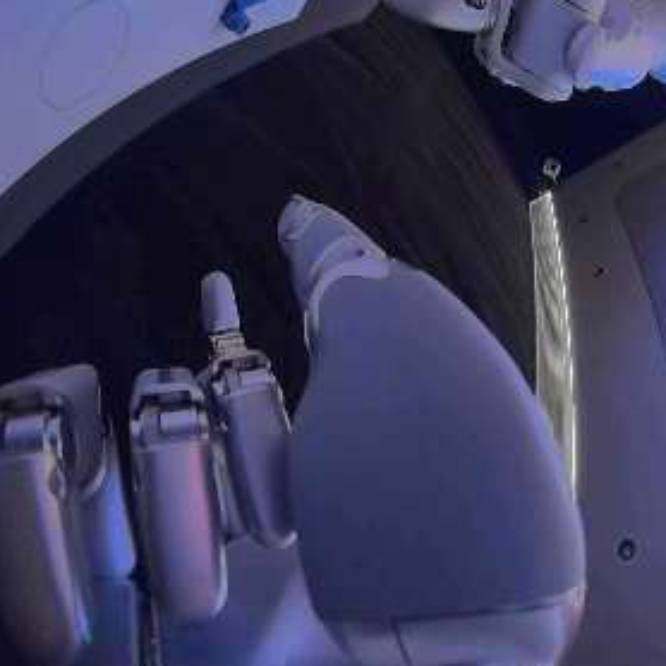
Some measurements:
Does the camera see the surface at (x=231, y=53) from a shorter distance than the surface at (x=583, y=197)?
Yes.

Does the camera see the surface at (x=487, y=195) from a shorter distance than the surface at (x=535, y=207)?
Yes.

Does the camera see the surface at (x=200, y=8) from a shorter distance than the surface at (x=518, y=180)?
Yes.

Check whether the distance from the camera to the surface at (x=317, y=123) exceeds 0.5 m.
Yes.

Estimate the true distance between the surface at (x=487, y=195) and the surface at (x=231, y=53).
1.92 m.

